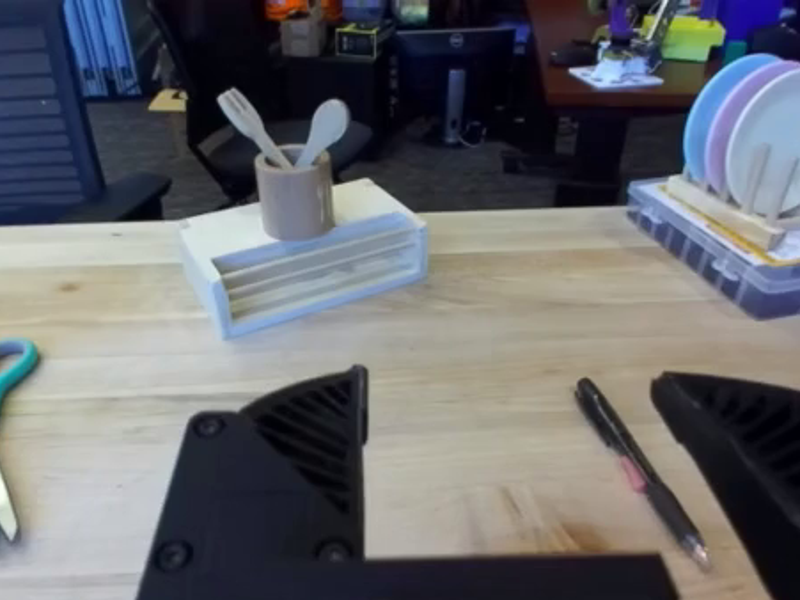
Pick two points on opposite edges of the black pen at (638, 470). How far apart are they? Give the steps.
Real span ≈ 13.3 cm
Edges: (578, 386), (708, 568)
Span in pixels = sqrt((708 - 578)^2 + (568 - 386)^2) = 224 px
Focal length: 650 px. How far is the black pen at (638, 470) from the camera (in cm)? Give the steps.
Distance = focal length * real span / span in pixels = 650 * 13.3 / 224 = 38.6 cm
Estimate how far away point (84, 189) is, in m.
1.193
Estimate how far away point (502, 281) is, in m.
0.554
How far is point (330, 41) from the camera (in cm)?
240.1
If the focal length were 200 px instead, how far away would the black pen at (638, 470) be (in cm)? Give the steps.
Distance = focal length * real span / span in pixels = 200 * 13.3 / 224 = 11.9 cm
